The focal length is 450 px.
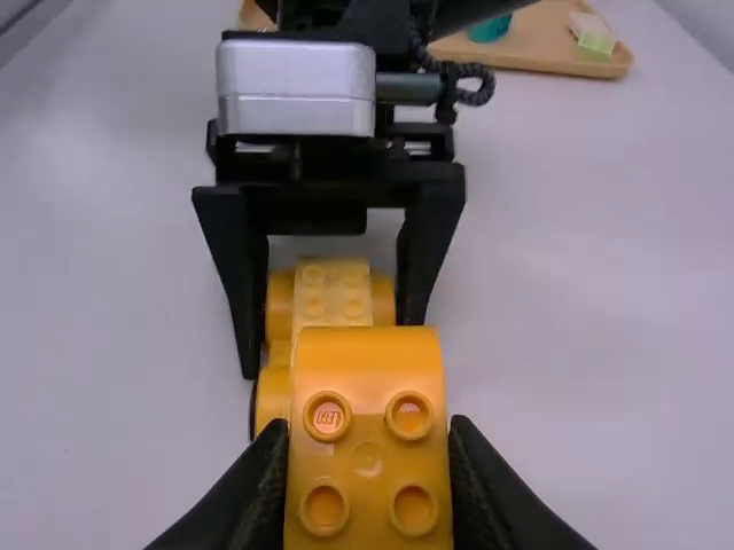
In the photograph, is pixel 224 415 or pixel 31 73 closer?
pixel 224 415

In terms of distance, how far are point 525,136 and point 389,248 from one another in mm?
171

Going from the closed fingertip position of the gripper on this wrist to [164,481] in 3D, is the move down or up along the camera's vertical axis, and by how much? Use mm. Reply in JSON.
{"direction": "down", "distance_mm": 42}

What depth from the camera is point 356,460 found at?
8.4 cm

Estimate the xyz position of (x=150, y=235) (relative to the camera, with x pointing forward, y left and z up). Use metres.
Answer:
(0.249, 0.121, 0.025)

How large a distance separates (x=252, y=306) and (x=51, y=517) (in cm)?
10.2

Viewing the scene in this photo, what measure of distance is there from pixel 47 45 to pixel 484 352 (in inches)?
16.65

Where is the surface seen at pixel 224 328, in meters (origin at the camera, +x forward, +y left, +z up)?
(0.216, 0.069, -0.023)

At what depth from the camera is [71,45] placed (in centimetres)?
37.4

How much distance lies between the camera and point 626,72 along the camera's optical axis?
16.76 inches

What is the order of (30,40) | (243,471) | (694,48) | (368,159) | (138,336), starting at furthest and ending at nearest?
1. (694,48)
2. (30,40)
3. (138,336)
4. (368,159)
5. (243,471)

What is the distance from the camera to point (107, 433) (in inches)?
7.07

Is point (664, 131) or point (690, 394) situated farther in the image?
point (664, 131)

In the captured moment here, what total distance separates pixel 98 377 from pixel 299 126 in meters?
0.150

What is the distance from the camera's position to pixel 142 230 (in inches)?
9.88

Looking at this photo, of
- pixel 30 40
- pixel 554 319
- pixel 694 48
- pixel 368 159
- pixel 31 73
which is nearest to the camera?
pixel 368 159

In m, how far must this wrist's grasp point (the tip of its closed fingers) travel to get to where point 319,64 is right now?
0.094

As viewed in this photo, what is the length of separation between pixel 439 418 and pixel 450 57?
0.416 metres

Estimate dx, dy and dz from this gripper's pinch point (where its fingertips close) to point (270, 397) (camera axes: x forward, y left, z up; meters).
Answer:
(0.067, 0.036, -0.007)

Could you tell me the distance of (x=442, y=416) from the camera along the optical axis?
0.088 meters

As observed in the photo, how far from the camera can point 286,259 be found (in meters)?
0.248

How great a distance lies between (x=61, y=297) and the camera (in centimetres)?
21.8

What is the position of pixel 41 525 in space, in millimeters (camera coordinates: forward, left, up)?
(158, 115, -87)

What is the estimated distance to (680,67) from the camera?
1.549 ft

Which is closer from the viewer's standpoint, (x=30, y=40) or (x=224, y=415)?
(x=224, y=415)

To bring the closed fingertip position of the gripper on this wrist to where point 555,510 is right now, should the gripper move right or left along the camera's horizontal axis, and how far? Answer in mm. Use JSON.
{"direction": "right", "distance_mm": 74}

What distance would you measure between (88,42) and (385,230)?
321 millimetres
